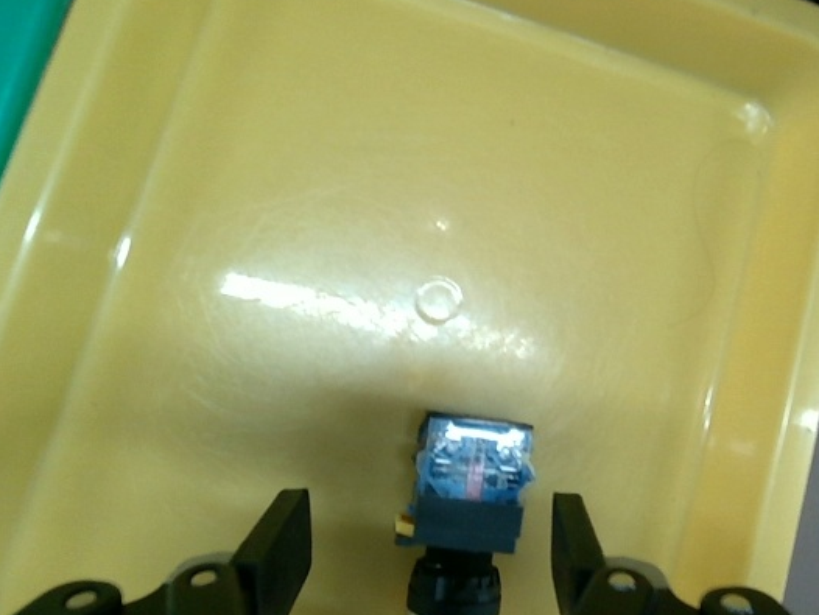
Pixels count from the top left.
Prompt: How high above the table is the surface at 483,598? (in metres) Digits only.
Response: 0.016

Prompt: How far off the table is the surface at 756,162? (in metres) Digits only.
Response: 0.000

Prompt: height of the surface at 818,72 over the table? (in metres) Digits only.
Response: 0.023

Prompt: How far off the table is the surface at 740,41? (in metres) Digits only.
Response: 0.016

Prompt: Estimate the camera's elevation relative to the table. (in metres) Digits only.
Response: 0.200

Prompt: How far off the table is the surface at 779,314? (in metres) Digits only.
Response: 0.017

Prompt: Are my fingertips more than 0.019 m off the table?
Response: Yes

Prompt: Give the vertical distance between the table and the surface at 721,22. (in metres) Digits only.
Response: 0.019

